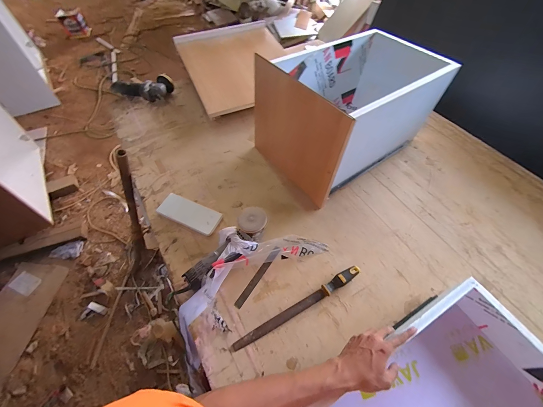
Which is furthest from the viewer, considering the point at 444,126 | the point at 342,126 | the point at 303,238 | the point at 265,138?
the point at 444,126

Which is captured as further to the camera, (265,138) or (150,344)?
(150,344)

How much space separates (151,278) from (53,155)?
1.593 m

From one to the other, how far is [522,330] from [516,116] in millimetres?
1454

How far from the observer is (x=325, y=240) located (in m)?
0.734

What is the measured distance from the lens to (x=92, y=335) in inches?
54.77

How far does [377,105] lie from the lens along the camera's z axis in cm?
59.9

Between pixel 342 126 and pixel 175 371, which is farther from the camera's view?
pixel 175 371

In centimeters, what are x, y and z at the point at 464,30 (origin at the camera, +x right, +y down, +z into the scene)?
(114.5, -102.6, 145.5)

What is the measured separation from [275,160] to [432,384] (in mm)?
737

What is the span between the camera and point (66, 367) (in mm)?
1347

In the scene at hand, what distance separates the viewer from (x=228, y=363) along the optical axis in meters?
0.564

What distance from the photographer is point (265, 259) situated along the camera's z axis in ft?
2.279

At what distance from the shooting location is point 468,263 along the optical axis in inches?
27.53

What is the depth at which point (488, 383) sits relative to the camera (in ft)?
1.761

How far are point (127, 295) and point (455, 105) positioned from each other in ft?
7.933

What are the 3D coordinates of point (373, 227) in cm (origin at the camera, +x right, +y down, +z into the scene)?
(31.4, 7.6, 75.8)

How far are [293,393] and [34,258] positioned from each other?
2.094 meters

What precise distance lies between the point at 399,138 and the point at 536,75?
3.500ft

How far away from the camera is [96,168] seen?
6.855 ft

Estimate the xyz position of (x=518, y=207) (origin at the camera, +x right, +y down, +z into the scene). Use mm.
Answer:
(803, 15, 800)

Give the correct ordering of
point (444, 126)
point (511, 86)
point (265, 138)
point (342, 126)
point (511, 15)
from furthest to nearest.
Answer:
point (511, 86)
point (511, 15)
point (444, 126)
point (265, 138)
point (342, 126)

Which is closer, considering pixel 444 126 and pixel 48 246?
pixel 444 126
